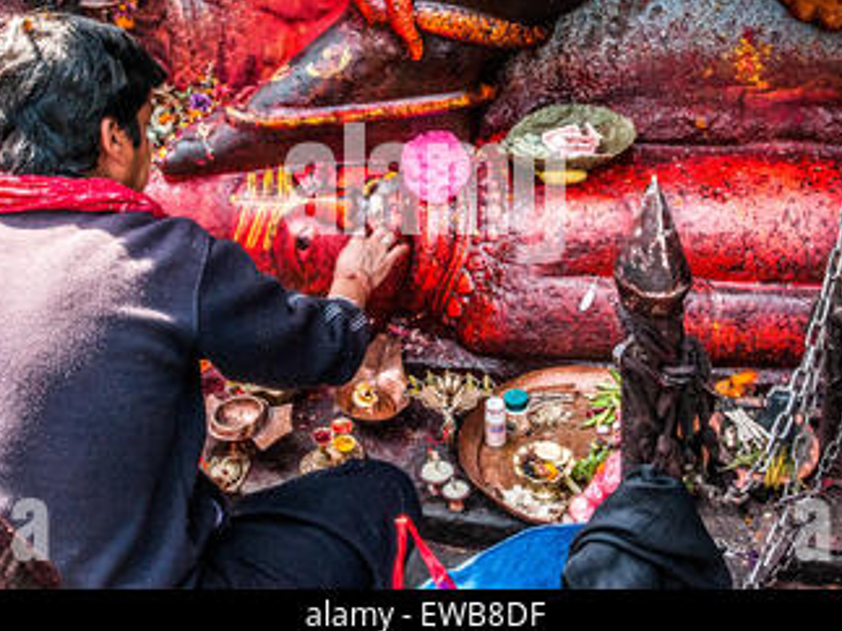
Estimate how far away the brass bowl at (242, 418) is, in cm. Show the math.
Edges: (208, 416), (267, 416)
Actual size ≈ 25.0 cm
Size in the image = 267 - 208 = 59 px
Focal length ≈ 810 px
Depth = focal length · actual size / size in the image = 810 · 25.0 / 59 = 343.2 cm
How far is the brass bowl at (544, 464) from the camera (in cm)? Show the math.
Edges: (513, 464), (574, 464)
Actual size ≈ 24.4 cm
Size in the image = 574 - 513 = 61 px
Depth = focal length · actual size / size in the image = 810 · 24.4 / 61 = 324.0 cm
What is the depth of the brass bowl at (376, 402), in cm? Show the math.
Edges: (334, 397), (408, 405)
Actual size ≈ 32.6 cm
Size in the image = √((408 - 334)² + (405 - 397)²) = 74 px
Depth = focal length · actual size / size in the image = 810 · 32.6 / 74 = 356.8 cm
